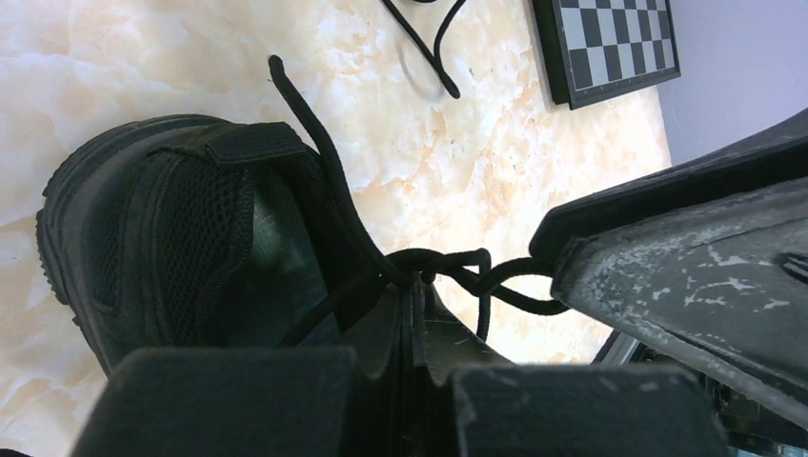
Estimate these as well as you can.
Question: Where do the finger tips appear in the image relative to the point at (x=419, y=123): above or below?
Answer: below

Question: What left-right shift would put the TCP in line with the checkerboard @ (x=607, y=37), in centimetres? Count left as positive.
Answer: -20

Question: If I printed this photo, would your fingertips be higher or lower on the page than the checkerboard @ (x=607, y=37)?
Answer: lower

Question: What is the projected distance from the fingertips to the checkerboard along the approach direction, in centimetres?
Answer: 33

